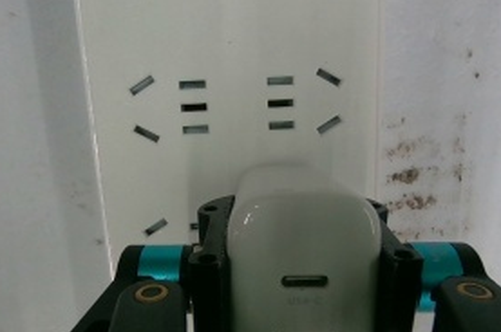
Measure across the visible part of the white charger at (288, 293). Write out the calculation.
True size ≈ 2.9 cm
Edges: (232, 293), (375, 293)
Apparent size = 375 − 232 = 143 px
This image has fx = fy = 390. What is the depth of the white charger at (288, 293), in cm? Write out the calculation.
Distance = focal length × true size ÷ apparent size = 390 × 2.9 ÷ 143 = 7.9 cm
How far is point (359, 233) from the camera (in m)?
0.08
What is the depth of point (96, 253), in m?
0.15
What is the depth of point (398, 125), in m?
0.15
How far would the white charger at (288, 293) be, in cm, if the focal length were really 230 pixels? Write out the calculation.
Distance = focal length × true size ÷ apparent size = 230 × 2.9 ÷ 143 = 4.7 cm
